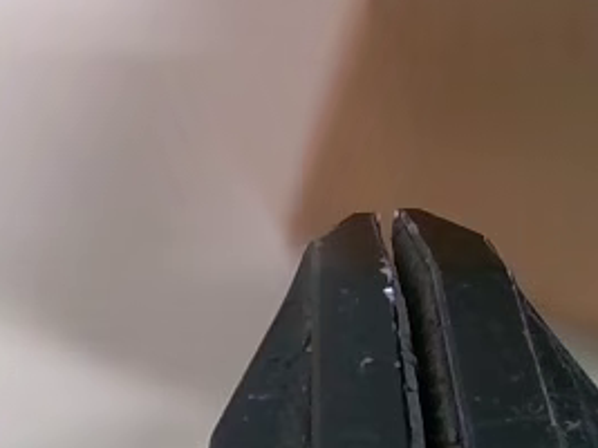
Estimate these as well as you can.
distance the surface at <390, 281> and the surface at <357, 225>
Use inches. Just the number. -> 0.4
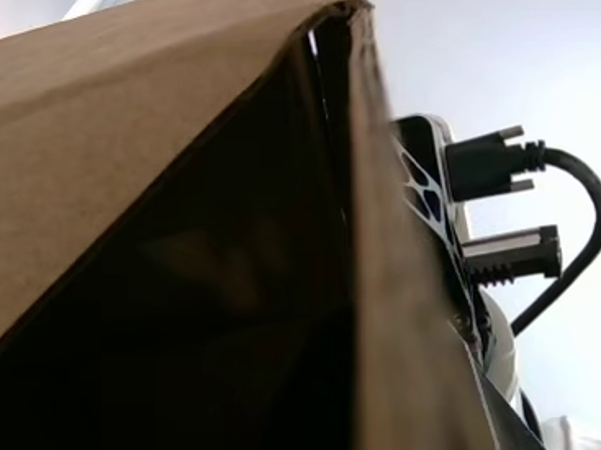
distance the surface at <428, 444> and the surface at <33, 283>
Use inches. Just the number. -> 1.4
